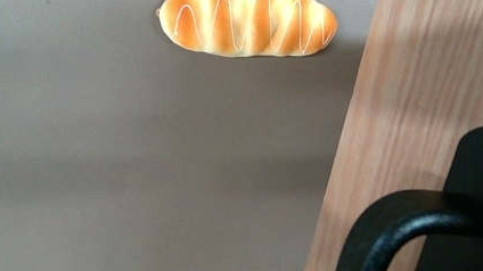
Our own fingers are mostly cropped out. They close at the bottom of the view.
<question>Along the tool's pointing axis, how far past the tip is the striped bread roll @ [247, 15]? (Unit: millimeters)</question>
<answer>Close to 168 mm.</answer>
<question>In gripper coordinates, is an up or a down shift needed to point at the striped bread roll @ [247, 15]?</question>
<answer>It's up.</answer>
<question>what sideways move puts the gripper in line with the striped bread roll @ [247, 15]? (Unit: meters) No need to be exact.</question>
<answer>Roughly 0.02 m to the right.</answer>
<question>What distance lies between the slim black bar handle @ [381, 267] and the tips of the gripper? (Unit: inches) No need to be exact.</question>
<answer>Something like 3 in.</answer>
